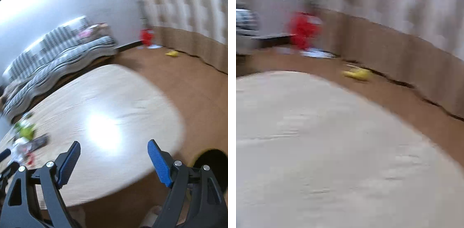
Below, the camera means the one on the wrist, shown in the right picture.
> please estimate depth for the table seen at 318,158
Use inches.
Approximately 13.6 in
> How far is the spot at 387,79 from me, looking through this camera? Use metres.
Approximately 2.057 m
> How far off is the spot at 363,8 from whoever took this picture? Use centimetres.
Approximately 198.1 cm
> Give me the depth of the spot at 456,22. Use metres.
Approximately 1.609 m
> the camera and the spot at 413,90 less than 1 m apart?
No
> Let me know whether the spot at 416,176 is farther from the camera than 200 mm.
Yes
